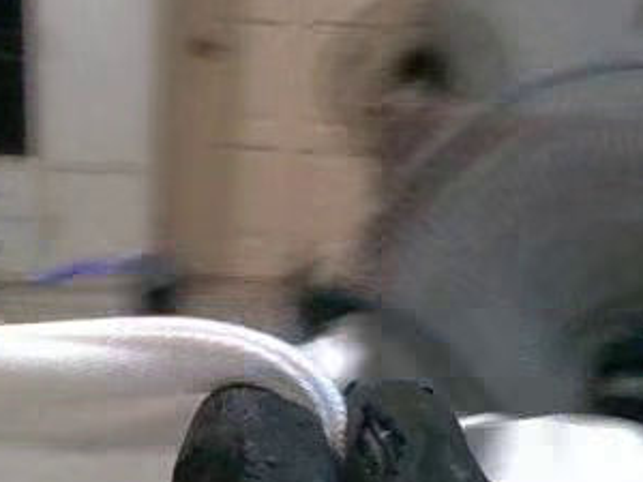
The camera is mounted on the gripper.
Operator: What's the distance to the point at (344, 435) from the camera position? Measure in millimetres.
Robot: About 83mm.
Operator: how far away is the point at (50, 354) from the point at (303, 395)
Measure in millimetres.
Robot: About 34mm.
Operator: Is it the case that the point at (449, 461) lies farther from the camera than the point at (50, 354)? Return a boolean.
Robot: False
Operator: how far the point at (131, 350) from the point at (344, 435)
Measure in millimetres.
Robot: About 29mm.
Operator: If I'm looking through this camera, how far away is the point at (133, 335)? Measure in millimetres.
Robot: About 98mm.
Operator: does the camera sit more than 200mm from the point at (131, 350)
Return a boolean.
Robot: False
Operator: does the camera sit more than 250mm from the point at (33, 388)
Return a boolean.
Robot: False
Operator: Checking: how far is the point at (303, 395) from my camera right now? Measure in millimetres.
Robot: About 89mm.
